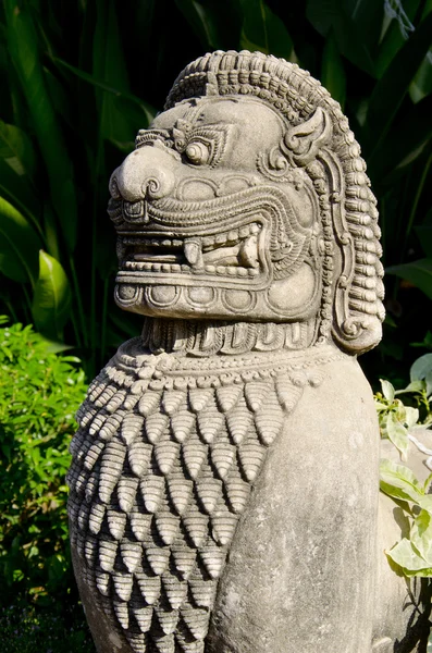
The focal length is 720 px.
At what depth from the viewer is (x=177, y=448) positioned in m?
1.34

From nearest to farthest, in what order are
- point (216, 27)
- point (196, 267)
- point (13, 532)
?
point (196, 267)
point (13, 532)
point (216, 27)

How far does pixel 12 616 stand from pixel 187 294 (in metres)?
1.58

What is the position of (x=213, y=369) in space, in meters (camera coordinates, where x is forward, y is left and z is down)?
(1.40, 0.00, 0.08)

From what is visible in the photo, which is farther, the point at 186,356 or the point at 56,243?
the point at 56,243

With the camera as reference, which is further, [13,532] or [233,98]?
[13,532]

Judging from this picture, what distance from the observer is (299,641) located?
4.41ft

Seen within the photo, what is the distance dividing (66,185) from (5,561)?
191 centimetres

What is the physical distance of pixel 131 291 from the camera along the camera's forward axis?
141cm

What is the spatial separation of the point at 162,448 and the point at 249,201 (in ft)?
1.61

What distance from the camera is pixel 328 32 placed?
3324 millimetres

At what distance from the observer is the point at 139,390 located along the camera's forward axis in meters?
1.41

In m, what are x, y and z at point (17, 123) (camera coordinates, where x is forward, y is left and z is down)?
(3.82, 1.05, -1.07)

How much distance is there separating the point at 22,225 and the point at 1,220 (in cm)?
10

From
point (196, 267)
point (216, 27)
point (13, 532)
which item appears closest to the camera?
point (196, 267)

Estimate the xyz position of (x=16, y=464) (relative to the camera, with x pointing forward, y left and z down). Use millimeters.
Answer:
(2578, 709, 490)

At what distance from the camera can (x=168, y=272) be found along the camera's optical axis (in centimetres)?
138

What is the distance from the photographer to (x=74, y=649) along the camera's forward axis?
2250 millimetres

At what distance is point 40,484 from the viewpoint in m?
2.58

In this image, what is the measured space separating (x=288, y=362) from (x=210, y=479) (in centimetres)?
28

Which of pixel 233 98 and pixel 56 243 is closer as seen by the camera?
pixel 233 98

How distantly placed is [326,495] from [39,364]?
5.99 ft

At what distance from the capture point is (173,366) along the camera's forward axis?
142 centimetres
